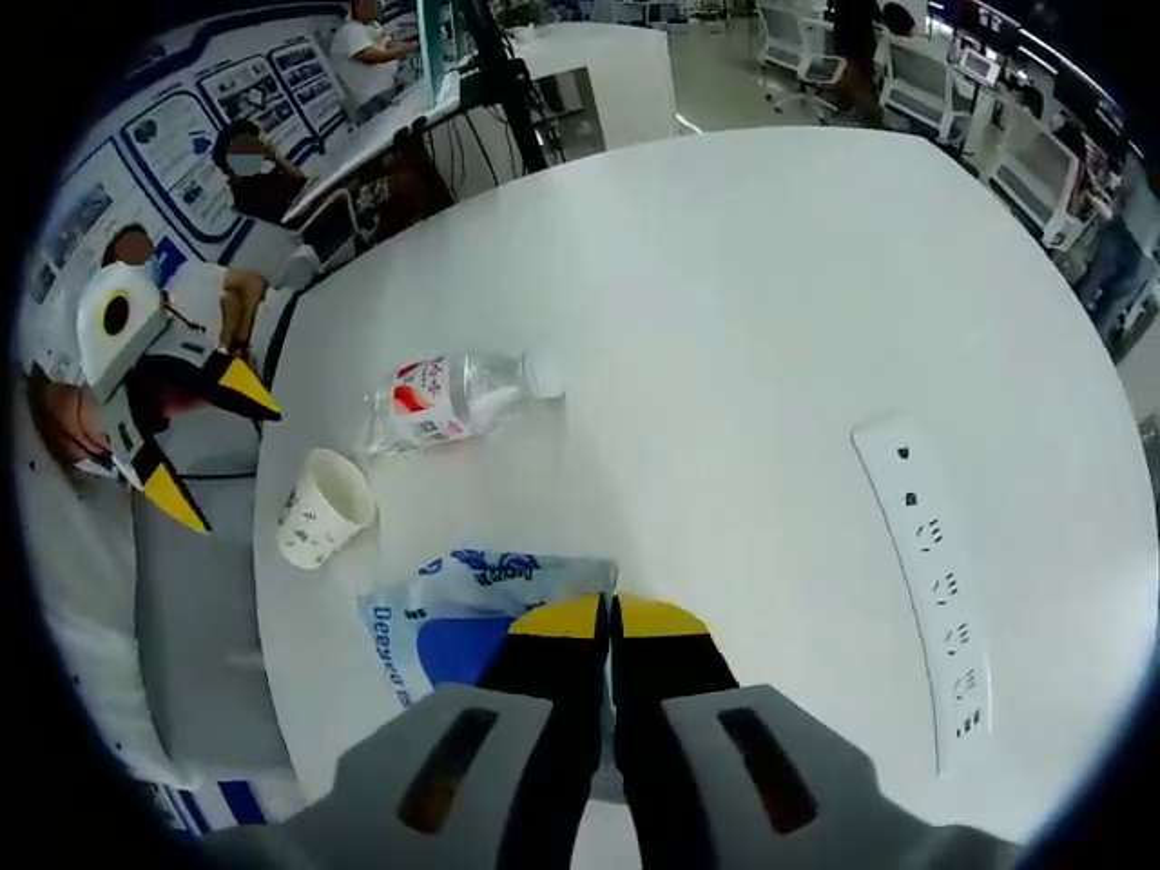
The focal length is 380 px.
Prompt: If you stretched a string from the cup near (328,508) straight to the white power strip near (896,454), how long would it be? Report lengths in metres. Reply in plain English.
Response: About 0.392 m, straight-line.

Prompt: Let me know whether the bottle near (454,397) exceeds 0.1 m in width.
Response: Nope

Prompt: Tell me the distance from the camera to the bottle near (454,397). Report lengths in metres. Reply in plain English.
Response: The bottle near (454,397) sits about 0.229 m away.

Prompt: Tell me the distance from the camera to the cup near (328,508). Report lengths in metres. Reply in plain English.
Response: I'd estimate 0.210 m.

